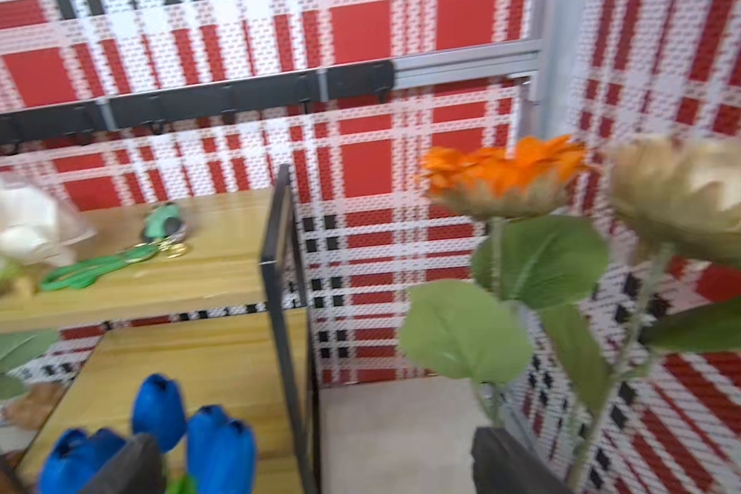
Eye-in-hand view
> Between the green keychain @ (163, 226) and the leaf @ (463, 336), which sits closer to the tool tip?
The leaf
